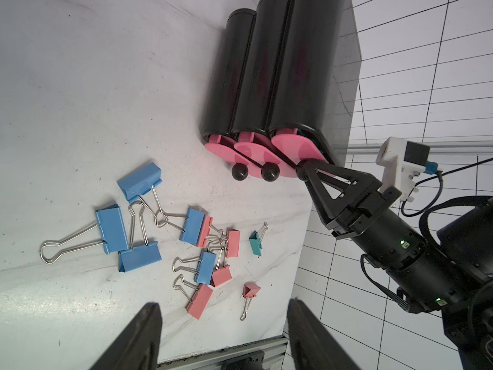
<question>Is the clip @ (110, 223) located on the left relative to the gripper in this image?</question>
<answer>Yes</answer>
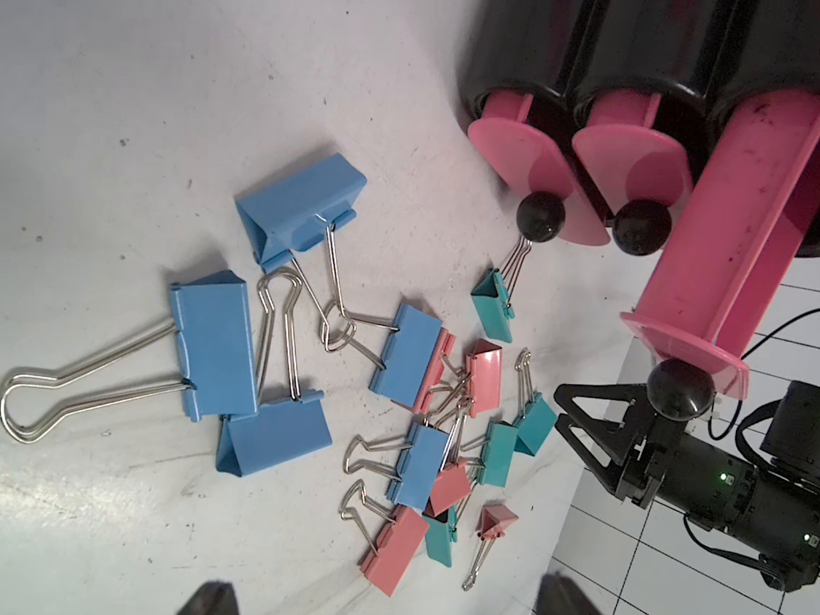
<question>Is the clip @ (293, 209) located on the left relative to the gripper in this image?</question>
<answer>Yes</answer>
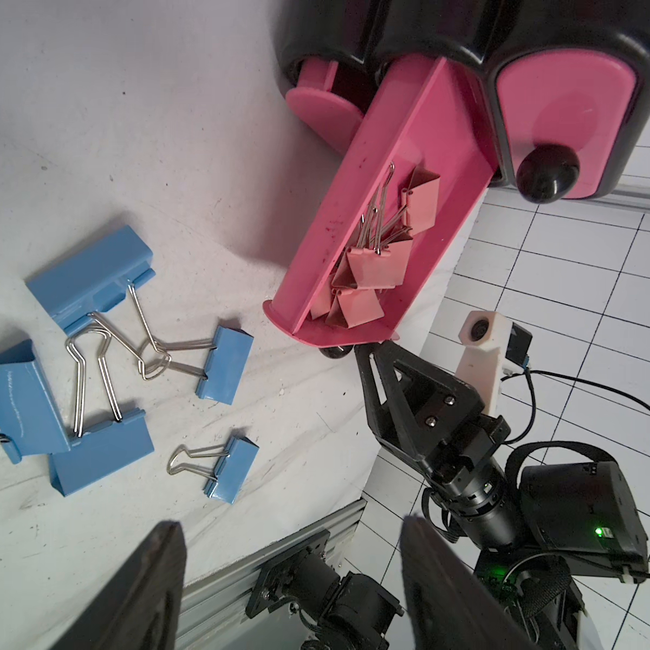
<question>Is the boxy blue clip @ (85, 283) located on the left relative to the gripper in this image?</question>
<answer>Yes</answer>
